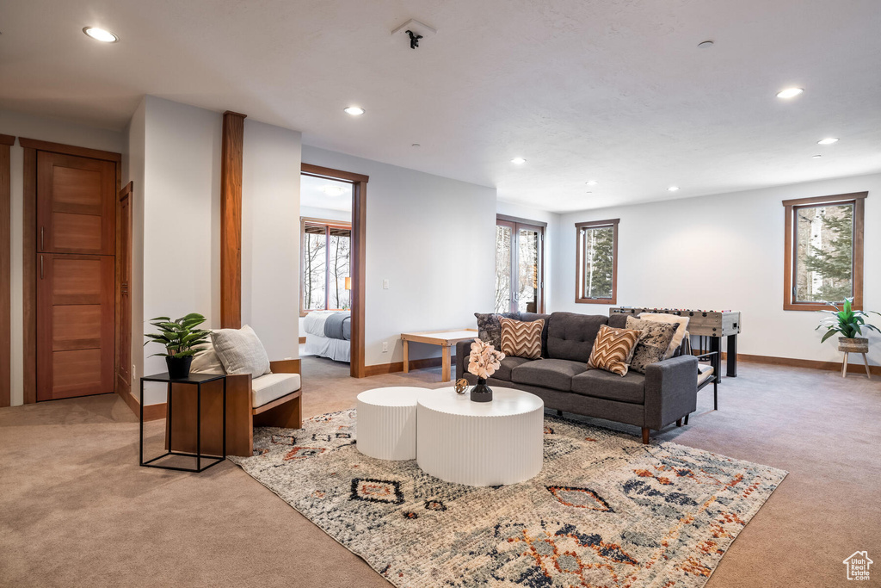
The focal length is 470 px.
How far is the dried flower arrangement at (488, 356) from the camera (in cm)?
291.2
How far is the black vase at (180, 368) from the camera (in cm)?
292.0
